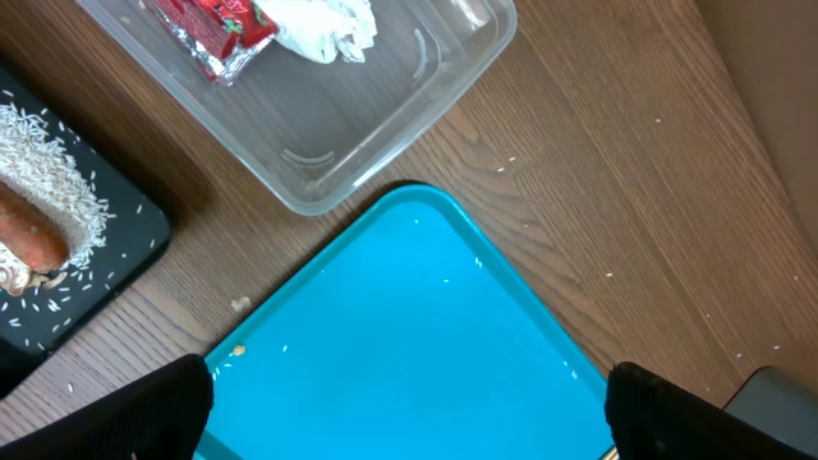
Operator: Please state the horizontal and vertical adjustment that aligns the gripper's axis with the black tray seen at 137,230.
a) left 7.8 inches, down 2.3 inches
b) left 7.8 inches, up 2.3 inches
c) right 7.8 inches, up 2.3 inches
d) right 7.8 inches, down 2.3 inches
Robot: a)
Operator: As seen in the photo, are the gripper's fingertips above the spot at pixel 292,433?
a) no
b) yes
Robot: b)
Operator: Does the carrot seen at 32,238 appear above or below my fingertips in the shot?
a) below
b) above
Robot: b)
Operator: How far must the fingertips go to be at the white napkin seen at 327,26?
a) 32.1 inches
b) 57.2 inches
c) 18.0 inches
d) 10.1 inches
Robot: d)
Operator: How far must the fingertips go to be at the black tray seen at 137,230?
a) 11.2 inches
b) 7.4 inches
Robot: a)
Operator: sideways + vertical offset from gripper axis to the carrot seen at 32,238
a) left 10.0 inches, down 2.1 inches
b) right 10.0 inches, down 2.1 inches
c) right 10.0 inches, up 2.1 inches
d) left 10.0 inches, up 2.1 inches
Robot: a)
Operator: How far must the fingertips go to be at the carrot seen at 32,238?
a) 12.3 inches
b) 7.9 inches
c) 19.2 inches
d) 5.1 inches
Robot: a)
